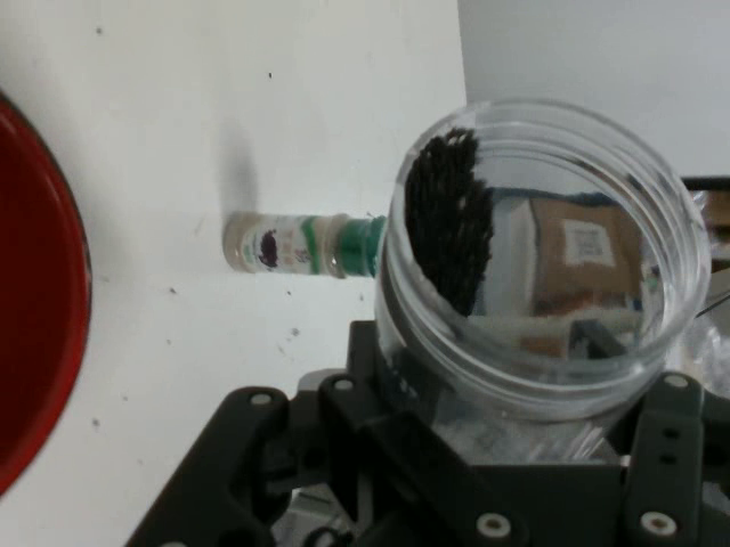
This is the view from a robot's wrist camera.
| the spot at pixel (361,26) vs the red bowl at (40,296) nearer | the red bowl at (40,296) |
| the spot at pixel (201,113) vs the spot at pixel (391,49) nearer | the spot at pixel (201,113) |
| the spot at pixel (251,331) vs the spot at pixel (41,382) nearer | the spot at pixel (41,382) |
